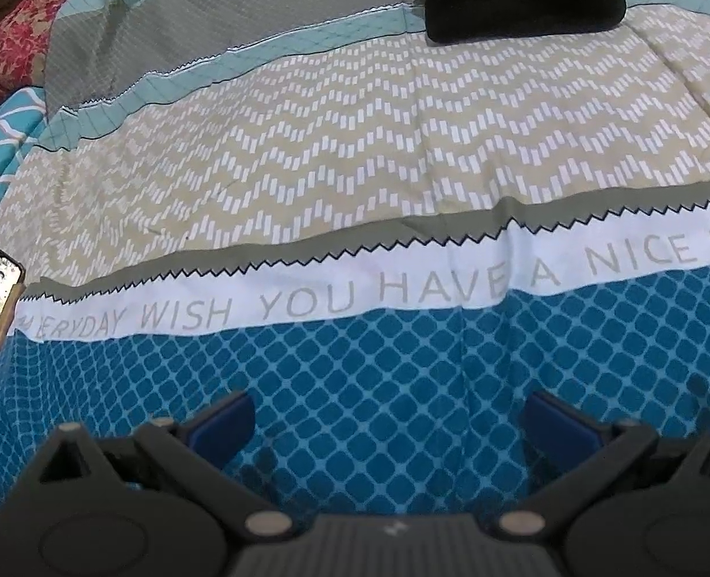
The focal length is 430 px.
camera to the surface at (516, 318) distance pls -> Its depth is about 17.6 cm.
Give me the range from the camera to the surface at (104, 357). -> About 23.6 cm from the camera.
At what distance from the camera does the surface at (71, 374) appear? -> I'd say 23.7 cm.
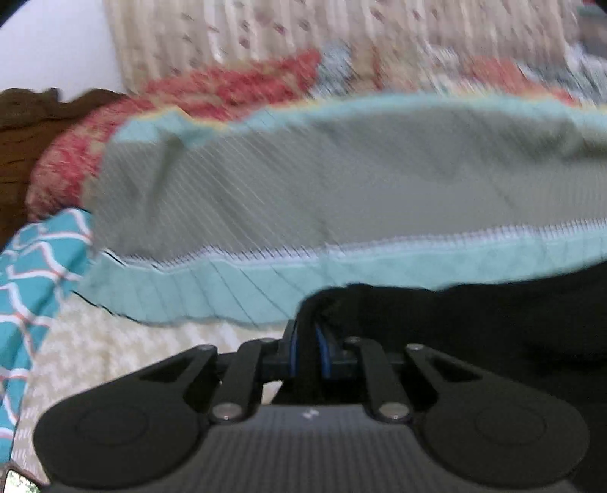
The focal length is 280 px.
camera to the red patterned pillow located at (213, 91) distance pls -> Its depth is about 60.3 cm.
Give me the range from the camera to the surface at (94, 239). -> About 36.2 cm from the camera.
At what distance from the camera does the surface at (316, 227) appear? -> I'd say 30.5 cm.
